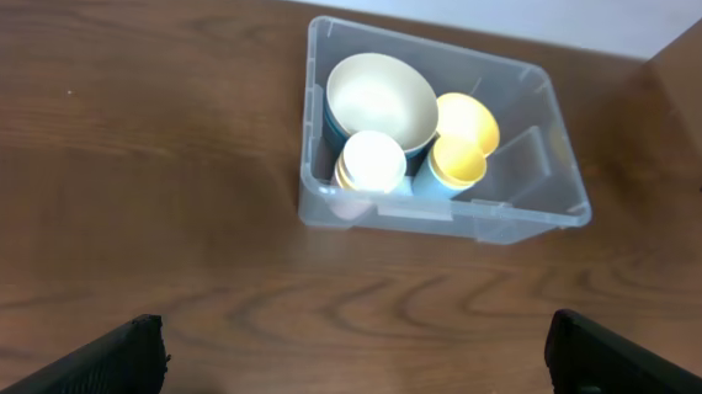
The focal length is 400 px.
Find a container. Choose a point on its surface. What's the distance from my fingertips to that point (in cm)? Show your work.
Where the fingertips would meet: pixel (344, 333), depth ≈ 9.5 cm
Container: pixel (540, 168), depth ≈ 60.2 cm
Forward = object depth - fingertip depth = 60.2 - 9.5 = 50.7 cm
Right of the fingertips ≈ 29.1 cm
Down from the fingertips ≈ -7.0 cm
Straight-line distance = √(forward² + right² + down²) = √(50.7² + 29.1² + (-7.0)²) = 58.9 cm
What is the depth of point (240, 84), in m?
0.627
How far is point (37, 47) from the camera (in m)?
0.558
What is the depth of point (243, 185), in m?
0.551
